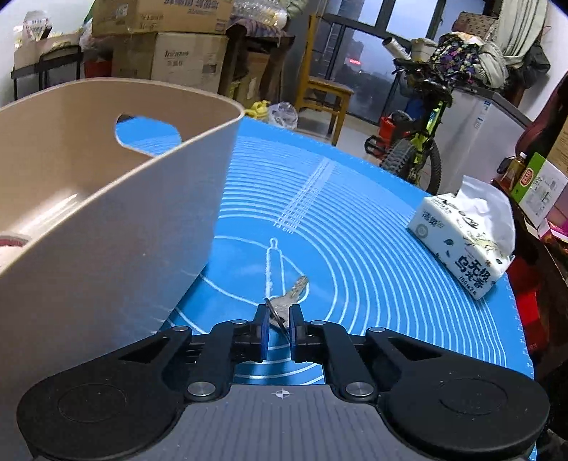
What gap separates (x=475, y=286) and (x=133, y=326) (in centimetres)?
31.6

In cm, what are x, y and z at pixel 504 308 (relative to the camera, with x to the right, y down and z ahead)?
(28.6, 9.4, 24.8)

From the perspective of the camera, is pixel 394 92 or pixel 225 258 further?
pixel 394 92

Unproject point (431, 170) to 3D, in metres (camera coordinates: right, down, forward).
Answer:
(0.732, -0.313, 1.177)

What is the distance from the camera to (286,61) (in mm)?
1634

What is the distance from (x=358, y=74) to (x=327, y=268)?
9.769 ft

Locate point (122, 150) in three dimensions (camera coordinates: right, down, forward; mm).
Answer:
(-139, -72, 196)

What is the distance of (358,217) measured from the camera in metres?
0.306

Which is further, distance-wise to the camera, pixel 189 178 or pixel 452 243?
pixel 452 243

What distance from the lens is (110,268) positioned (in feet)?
0.240

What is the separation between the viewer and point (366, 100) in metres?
2.666

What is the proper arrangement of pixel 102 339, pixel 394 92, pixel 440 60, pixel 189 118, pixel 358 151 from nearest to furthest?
1. pixel 102 339
2. pixel 189 118
3. pixel 440 60
4. pixel 358 151
5. pixel 394 92

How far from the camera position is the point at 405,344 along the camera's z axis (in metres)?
0.077

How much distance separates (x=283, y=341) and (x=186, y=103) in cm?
17.3

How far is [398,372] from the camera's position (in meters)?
0.060

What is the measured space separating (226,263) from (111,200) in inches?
5.82

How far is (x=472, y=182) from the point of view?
0.970 ft

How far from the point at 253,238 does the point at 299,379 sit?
12.8 centimetres

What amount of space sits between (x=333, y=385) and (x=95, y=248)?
0.074m

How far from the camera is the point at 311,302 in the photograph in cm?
19.7

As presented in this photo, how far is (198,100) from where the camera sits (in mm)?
157

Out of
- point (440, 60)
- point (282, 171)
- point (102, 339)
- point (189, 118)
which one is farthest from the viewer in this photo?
point (440, 60)
